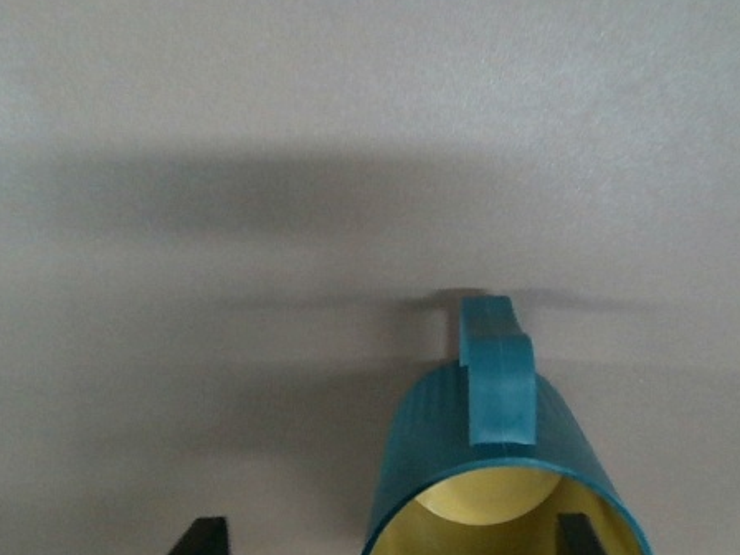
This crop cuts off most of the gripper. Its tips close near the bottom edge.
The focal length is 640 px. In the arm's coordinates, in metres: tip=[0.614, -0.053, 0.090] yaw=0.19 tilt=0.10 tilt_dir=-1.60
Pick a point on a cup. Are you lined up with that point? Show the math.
Cup: pixel (466, 446)
Where the gripper would land: (397, 511)
Gap right in the picture ~ 0.019 m
Gap up in the picture ~ 0.017 m
Picture right, in the arm's axes = (cos(yaw), sin(yaw)) = (cos(0.19), sin(0.19)) = (0.982, 0.189)
Picture up, in the arm's axes = (-sin(yaw), cos(yaw)) = (-0.189, 0.982)
Move = gap right * picture right + gap up * picture up = 0.019 * (0.982, 0.189) + 0.017 * (-0.189, 0.982) = (0.015, 0.020) m
New position = tip + move = (0.614, -0.053) + (0.015, 0.020) = (0.629, -0.033) m
Distance to move = sqrt(0.015**2 + 0.020**2) = 0.025 m
Lined up (within 0.02 m)? 0.025 >= 0.02, so no
